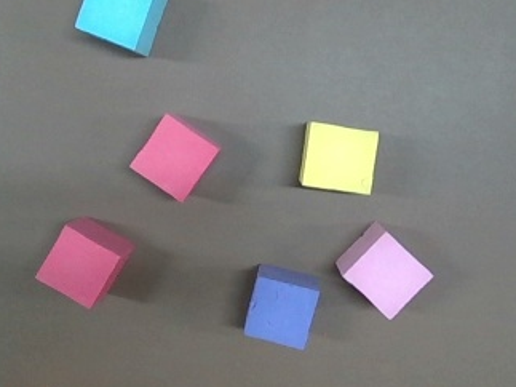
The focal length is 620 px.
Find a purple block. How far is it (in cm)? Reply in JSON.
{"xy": [285, 298], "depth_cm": 57.4}
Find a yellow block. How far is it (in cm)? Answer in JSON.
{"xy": [337, 162], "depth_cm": 56.2}
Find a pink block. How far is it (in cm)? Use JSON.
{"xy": [174, 155], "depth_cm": 56.2}
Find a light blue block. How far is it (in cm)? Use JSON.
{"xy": [122, 7], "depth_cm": 55.1}
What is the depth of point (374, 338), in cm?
64.0
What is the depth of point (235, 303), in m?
0.636
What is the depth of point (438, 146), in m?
0.622
